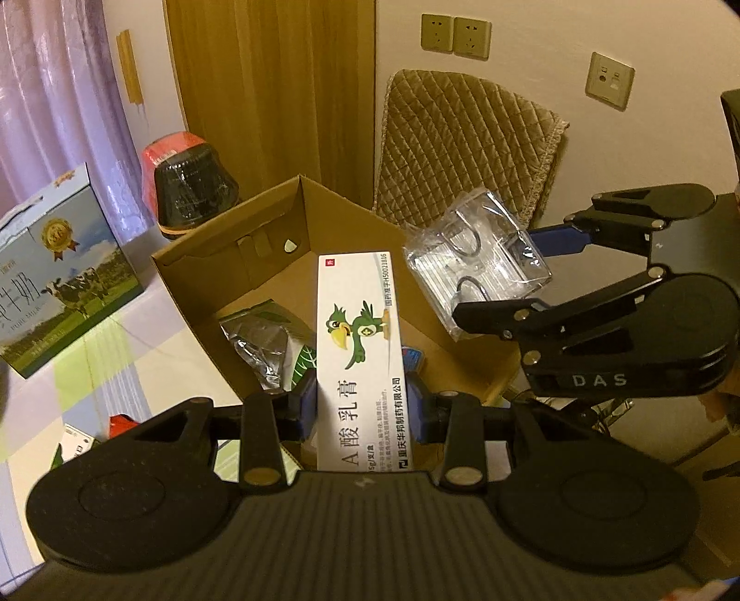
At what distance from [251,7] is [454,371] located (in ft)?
2.30

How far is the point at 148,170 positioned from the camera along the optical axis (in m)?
0.40

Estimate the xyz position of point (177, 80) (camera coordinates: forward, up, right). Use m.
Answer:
(0.453, 0.374, -0.326)

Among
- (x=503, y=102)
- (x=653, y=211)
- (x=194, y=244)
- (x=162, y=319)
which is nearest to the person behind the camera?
(x=653, y=211)

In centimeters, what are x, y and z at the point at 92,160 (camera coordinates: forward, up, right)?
(92.6, 50.4, -102.1)

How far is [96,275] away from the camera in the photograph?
0.38 metres

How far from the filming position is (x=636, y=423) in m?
0.69

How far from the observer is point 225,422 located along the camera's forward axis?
0.09 meters

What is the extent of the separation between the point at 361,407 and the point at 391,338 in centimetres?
3.4

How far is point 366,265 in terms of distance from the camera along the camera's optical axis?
176 mm

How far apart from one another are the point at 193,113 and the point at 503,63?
1.995ft

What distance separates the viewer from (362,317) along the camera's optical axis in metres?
0.16

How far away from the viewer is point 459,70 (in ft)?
2.03

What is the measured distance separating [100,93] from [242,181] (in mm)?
845

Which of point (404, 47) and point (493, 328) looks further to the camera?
point (404, 47)

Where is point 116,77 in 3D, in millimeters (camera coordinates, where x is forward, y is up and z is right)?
(808, 780, -889)

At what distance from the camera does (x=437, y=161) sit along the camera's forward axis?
28.67 inches

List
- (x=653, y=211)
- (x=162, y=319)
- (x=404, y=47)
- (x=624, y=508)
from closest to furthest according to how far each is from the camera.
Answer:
1. (x=624, y=508)
2. (x=653, y=211)
3. (x=162, y=319)
4. (x=404, y=47)

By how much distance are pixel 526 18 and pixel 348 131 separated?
53.0 centimetres

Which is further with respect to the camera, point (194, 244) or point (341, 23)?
point (341, 23)

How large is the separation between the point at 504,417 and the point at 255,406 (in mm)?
73

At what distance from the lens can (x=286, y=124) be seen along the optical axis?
0.68 meters

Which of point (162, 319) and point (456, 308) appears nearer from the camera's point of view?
point (456, 308)
